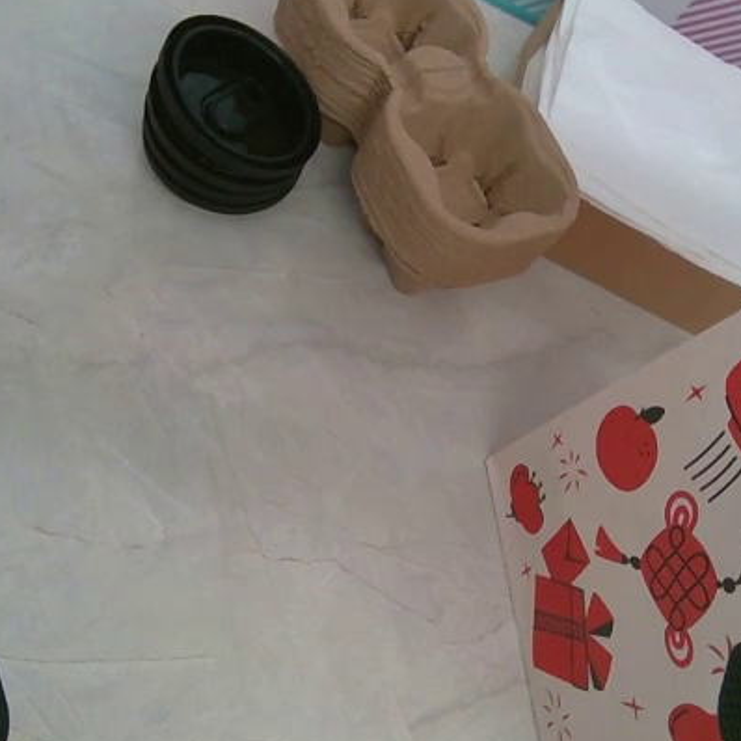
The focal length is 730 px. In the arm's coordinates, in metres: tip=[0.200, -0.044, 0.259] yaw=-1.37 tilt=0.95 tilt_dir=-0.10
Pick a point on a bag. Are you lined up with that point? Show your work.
Bag: at (702, 578)
Spot straight below the gripper: (129, 730)
Gap right in the picture ≈ 0.180 m
Gap up in the picture ≈ 0.048 m
Picture right, in the arm's axes = (cos(yaw), sin(yaw)) = (cos(-1.37), sin(-1.37)) = (0.199, -0.980)
Picture up, in the arm's axes = (-sin(yaw), cos(yaw)) = (0.980, 0.199)
Move = gap right * picture right + gap up * picture up = 0.180 * (0.199, -0.980) + 0.048 * (0.980, 0.199) = (0.083, -0.167) m
Goal = tip + move = (0.200, -0.044) + (0.083, -0.167) = (0.283, -0.211) m
Length of the move = sqrt(0.083^2 + (-0.167)^2) = 0.186 m
Lined up (within 0.02 m)? 0.186 >= 0.02, so no
